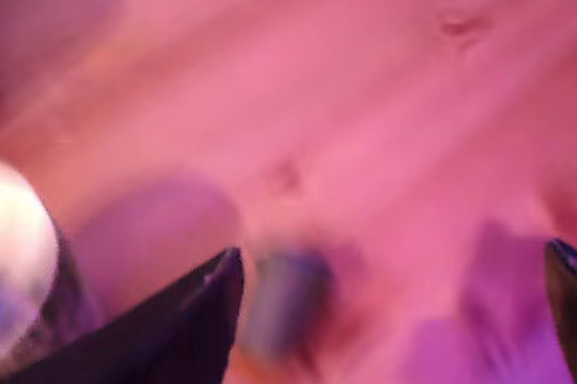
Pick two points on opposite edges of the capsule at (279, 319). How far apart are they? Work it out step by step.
Actual span ≈ 4.9 cm
Endpoints: (267, 360), (302, 250)
Span in the image = √((302 - 267)² + (360 - 250)²) = 115 px
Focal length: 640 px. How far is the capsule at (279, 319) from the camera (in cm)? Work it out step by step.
Distance = focal length × actual span / span in the image = 640 × 4.9 / 115 = 27.3 cm
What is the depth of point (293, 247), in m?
0.288
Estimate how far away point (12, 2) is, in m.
0.425
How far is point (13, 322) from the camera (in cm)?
18.8
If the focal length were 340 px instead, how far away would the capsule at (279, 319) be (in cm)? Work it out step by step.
Distance = focal length × actual span / span in the image = 340 × 4.9 / 115 = 14.5 cm
